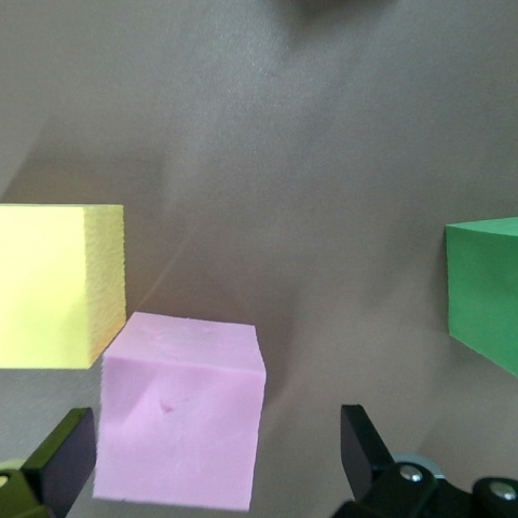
Suppose the picture is reflected across a vertical line. Would the pink block at (181, 378) then sit to the left or right of the green block at (517, 269)?
Answer:
right
Imagine looking back at the camera from the far side of the scene. Would the pink block at (181, 378) be on your left or right compared to the green block at (517, 269)?
Answer:
right
